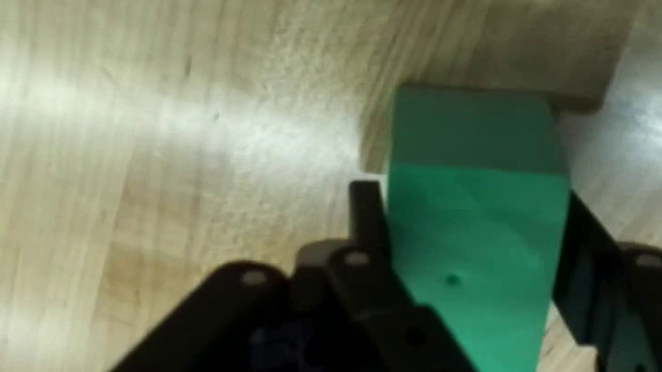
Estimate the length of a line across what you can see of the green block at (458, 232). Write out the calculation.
True size ≈ 3.6 cm
Opposite edges: (387, 227), (562, 240)
Apparent size = √((562 − 387)² + (240 − 227)²) = 175 px
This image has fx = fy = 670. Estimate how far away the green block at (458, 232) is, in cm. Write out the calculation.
Distance = focal length × true size ÷ apparent size = 670 × 3.6 ÷ 175 = 13.8 cm
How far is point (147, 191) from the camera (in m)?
0.198
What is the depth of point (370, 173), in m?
0.186
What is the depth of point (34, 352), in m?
0.241
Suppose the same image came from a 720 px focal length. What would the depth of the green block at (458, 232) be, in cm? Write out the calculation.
Distance = focal length × true size ÷ apparent size = 720 × 3.6 ÷ 175 = 14.8 cm
